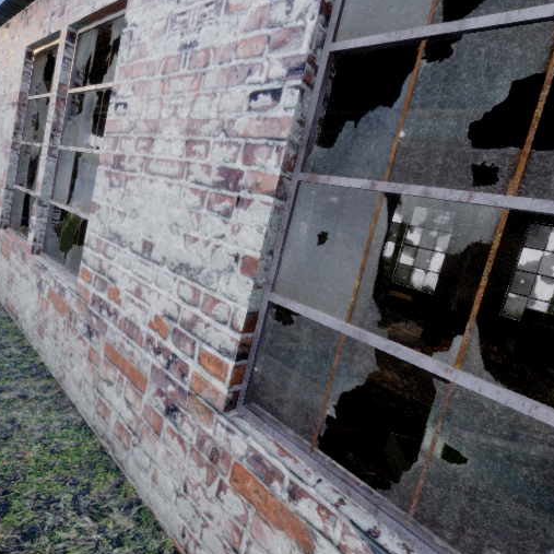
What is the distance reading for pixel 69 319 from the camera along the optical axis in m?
3.92

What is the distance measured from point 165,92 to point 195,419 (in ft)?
8.61

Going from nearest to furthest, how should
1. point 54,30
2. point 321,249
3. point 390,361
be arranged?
1. point 54,30
2. point 390,361
3. point 321,249

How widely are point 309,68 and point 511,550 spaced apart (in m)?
3.40

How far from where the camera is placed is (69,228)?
5.60 metres

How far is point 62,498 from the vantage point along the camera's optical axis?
2675mm

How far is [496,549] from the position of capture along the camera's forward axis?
252cm

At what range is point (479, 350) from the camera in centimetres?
850

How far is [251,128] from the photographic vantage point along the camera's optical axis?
7.30ft

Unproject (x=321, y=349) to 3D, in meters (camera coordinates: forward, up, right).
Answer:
(5.36, -1.07, 0.67)

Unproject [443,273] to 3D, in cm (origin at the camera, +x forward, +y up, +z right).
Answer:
(994, 12, 461)

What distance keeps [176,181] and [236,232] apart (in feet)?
2.74

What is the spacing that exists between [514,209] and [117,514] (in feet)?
10.6

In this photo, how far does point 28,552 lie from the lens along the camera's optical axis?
7.42 ft

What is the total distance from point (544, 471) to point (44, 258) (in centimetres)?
589

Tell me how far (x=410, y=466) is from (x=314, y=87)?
264 cm

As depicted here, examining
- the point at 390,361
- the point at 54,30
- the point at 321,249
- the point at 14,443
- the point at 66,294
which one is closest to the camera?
the point at 14,443

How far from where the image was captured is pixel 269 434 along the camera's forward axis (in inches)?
87.4

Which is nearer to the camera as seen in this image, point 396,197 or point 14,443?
point 14,443

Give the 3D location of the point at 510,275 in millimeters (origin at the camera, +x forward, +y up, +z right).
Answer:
(11727, 69, 7617)

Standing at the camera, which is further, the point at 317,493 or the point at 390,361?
the point at 390,361

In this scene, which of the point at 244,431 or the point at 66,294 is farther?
the point at 66,294

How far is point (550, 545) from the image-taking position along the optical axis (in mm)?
2511
